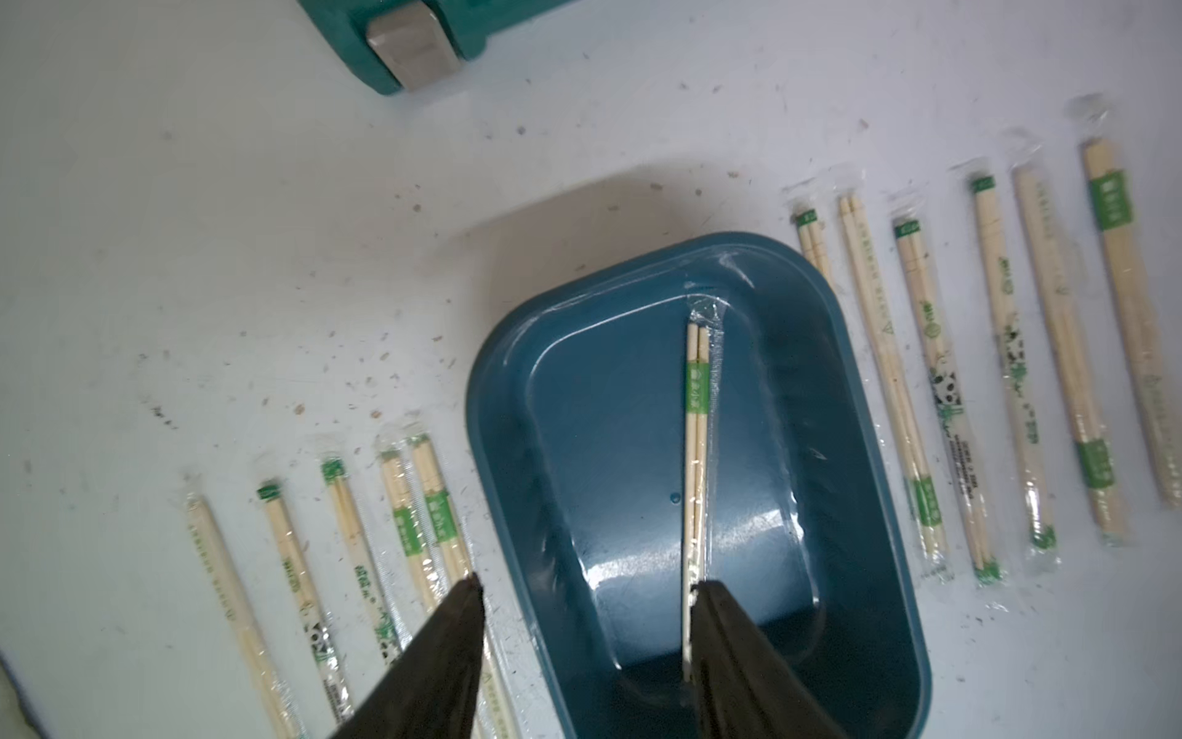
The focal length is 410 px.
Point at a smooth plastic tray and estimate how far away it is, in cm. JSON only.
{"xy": [576, 386], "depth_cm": 23.3}
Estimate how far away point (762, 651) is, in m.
0.071
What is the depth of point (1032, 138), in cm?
22.1
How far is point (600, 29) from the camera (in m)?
0.219
